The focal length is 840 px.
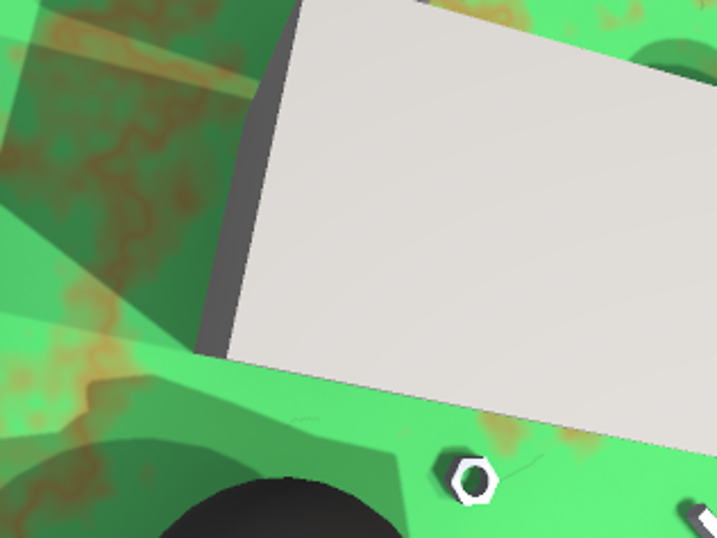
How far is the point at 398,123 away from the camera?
114 millimetres

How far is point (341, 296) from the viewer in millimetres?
109

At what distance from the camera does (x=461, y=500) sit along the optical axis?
18.3 cm

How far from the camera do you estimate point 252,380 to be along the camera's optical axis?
7.07 inches

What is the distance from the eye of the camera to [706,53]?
0.215m

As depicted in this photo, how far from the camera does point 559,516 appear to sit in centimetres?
19.4

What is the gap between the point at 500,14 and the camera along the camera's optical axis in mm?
202

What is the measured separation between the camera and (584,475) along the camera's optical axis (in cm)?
19.7

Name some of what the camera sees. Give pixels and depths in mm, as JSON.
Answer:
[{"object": "block", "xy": [513, 228], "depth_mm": 116}, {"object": "nut", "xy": [484, 484], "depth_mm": 187}]

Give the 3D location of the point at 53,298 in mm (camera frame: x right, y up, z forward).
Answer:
(-63, -6, 171)
